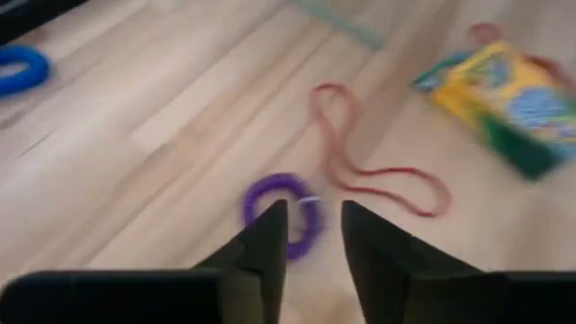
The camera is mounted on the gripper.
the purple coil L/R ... left
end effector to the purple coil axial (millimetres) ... 77
